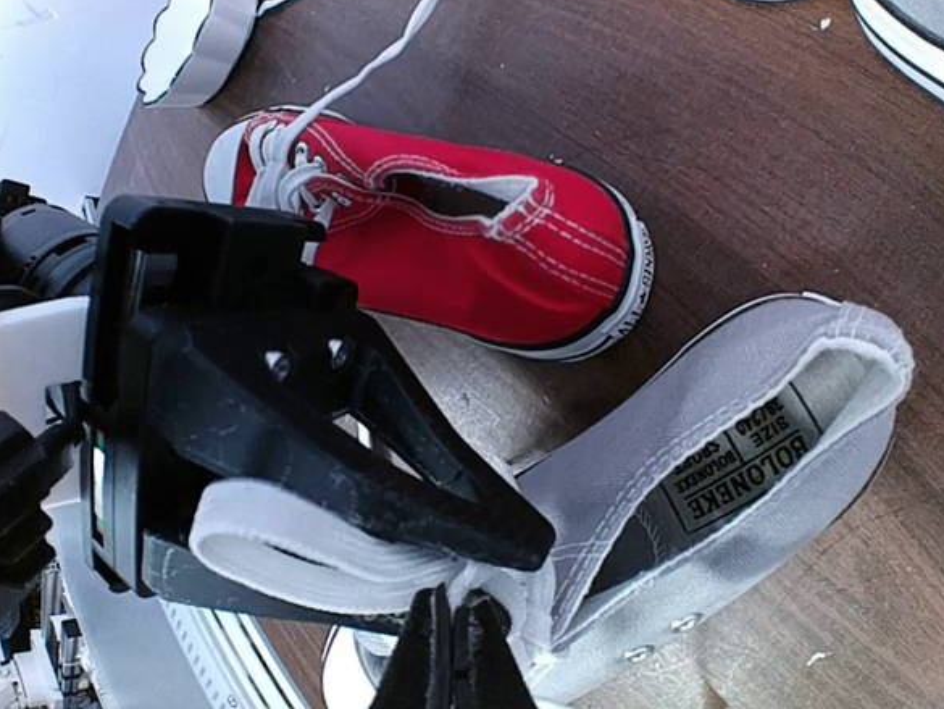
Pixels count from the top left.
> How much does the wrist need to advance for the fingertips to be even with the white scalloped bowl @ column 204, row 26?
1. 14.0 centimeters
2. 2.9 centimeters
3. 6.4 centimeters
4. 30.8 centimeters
4. 30.8 centimeters
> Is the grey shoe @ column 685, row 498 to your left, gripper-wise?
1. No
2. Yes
1. No
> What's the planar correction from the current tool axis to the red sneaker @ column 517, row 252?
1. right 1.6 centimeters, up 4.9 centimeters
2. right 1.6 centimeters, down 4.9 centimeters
1. right 1.6 centimeters, up 4.9 centimeters
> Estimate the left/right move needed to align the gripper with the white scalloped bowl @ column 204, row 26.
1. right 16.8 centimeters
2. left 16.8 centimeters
2. left 16.8 centimeters
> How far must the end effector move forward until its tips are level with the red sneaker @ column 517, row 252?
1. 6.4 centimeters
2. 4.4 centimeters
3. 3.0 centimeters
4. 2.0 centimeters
1. 6.4 centimeters
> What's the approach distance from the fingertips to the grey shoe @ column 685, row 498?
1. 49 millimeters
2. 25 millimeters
1. 49 millimeters
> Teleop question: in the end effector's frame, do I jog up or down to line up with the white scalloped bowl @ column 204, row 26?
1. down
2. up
2. up
